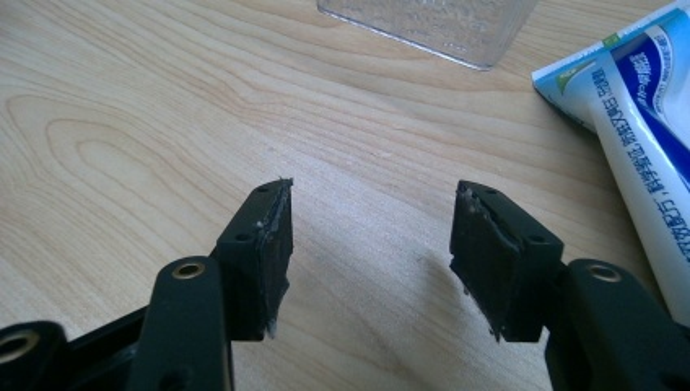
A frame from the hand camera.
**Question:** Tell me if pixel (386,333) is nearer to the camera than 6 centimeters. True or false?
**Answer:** false

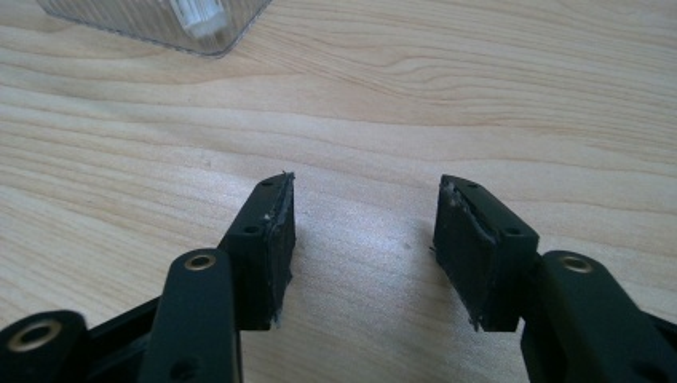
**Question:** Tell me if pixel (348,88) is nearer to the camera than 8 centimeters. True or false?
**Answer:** false

